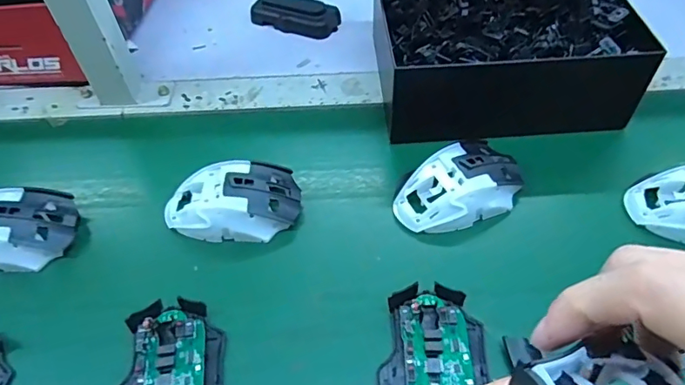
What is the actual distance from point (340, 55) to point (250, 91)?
4.52 inches

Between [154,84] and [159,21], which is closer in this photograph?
[154,84]

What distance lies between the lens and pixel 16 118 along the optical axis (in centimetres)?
52.2

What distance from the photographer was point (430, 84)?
445mm

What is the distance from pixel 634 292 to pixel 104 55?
0.483 m

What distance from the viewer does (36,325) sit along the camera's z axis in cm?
37.9

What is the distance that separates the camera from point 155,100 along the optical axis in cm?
53.3

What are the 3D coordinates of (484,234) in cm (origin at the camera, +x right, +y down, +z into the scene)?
(12.1, 3.6, 43.2)

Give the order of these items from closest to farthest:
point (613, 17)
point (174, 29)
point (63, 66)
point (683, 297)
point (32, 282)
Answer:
point (683, 297) < point (32, 282) < point (613, 17) < point (63, 66) < point (174, 29)

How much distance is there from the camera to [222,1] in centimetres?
66.1

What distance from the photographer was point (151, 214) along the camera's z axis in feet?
1.467

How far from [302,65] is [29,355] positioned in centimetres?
38.2

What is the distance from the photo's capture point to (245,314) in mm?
378

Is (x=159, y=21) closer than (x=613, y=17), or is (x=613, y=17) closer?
(x=613, y=17)

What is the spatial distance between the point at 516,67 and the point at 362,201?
0.177 meters

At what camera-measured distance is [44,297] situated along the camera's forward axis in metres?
0.393

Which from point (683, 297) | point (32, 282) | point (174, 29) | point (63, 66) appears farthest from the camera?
point (174, 29)

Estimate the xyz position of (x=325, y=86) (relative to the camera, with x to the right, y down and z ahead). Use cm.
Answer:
(-1.8, -11.4, 54.7)

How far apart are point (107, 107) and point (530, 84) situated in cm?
42.1

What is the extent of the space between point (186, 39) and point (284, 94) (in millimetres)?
162

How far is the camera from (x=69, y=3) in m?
0.438

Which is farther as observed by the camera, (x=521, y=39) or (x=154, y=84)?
(x=154, y=84)

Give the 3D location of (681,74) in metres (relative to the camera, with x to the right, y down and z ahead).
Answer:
(0.358, -0.125, 0.539)
